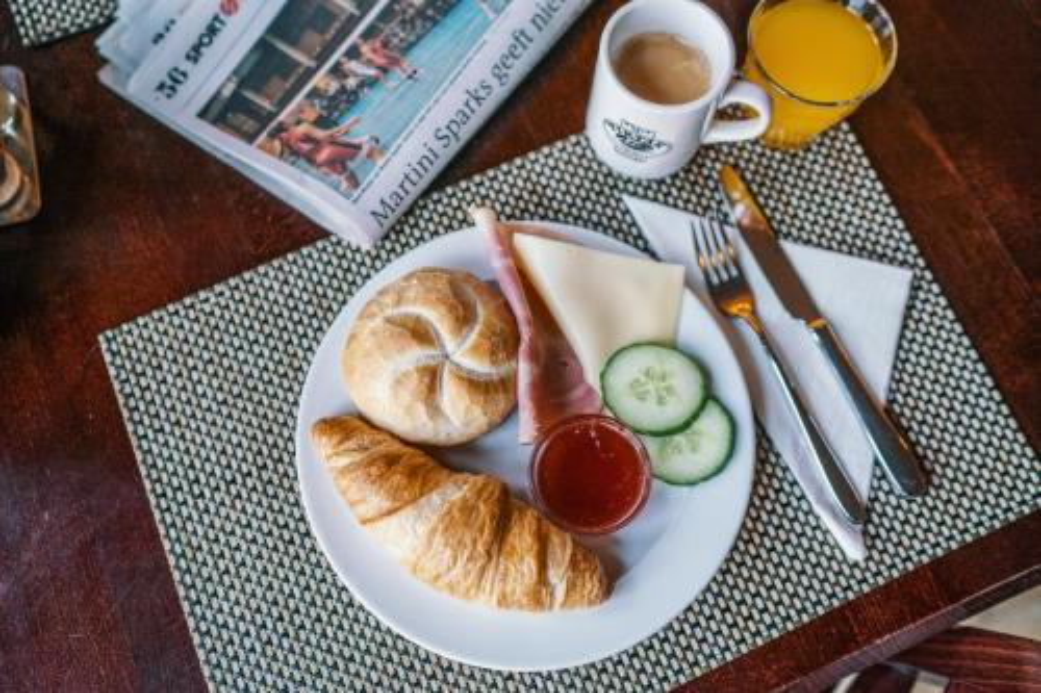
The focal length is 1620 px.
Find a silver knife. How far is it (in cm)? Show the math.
Pixel: (823, 336)
Opposite edges: (719, 173), (919, 494)
Apparent size = √((919 - 719)² + (494 - 173)²) = 378 px
Real size ≈ 21.4 cm
Distance from the camera = focal length · real size / apparent size = 1620 · 21.4 / 378 = 91.7 cm
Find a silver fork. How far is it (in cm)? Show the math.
Pixel: (744, 311)
Opposite edges: (696, 219), (860, 523)
Apparent size = √((860 - 696)² + (523 - 219)²) = 345 px
Real size ≈ 19.8 cm
Distance from the camera = focal length · real size / apparent size = 1620 · 19.8 / 345 = 93.0 cm
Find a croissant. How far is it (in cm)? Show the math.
Pixel: (456, 525)
Opposite edges: (311, 433), (594, 604)
Apparent size = √((594 - 311)² + (604 - 433)²) = 331 px
Real size ≈ 17.6 cm
Distance from the camera = focal length · real size / apparent size = 1620 · 17.6 / 331 = 86.1 cm
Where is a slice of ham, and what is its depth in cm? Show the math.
Pixel: (538, 340)
Opposite edges: (492, 211), (561, 419)
Apparent size = √((561 - 492)² + (419 - 211)²) = 219 px
Real size ≈ 12.3 cm
Distance from the camera = focal length · real size / apparent size = 1620 · 12.3 / 219 = 91.0 cm
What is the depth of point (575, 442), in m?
0.887
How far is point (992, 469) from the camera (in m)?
0.912
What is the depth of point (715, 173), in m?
0.953
